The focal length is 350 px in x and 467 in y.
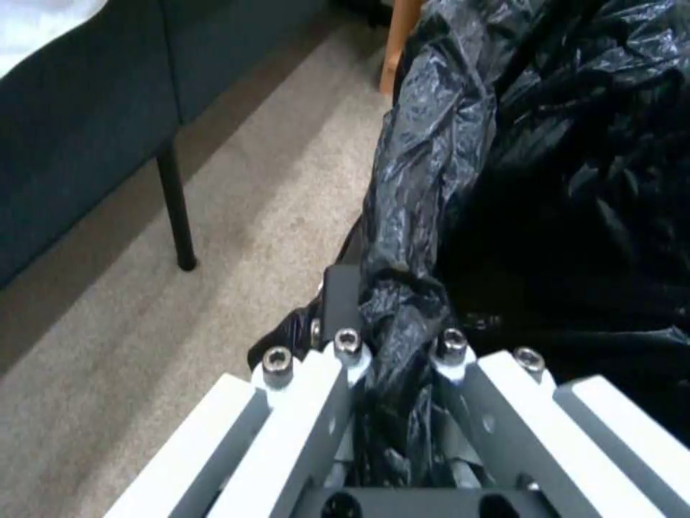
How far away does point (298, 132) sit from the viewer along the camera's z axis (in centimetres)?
78.9

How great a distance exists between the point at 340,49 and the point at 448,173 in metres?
1.016

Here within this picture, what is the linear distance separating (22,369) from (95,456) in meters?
0.139

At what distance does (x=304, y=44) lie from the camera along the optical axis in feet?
3.362

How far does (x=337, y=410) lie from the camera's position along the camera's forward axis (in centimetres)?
8.7

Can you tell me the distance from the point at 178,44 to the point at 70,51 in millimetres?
122

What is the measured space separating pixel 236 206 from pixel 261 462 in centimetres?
61.6

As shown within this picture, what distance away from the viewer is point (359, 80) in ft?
3.138

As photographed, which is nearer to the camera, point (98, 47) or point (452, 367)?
point (452, 367)

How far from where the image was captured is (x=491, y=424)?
81mm

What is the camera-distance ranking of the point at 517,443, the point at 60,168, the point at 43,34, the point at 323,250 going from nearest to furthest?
the point at 517,443 → the point at 43,34 → the point at 60,168 → the point at 323,250

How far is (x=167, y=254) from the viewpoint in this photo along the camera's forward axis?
1.866ft

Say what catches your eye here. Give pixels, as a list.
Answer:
- folded black bag (431, 180)

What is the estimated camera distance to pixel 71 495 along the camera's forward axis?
1.235 ft

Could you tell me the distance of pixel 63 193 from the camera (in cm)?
30.2

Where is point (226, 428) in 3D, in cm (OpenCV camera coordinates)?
(-2.4, 2.6, 7.2)

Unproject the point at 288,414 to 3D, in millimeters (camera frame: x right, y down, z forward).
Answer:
(-12, 25, 76)

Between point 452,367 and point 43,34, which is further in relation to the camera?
point 43,34
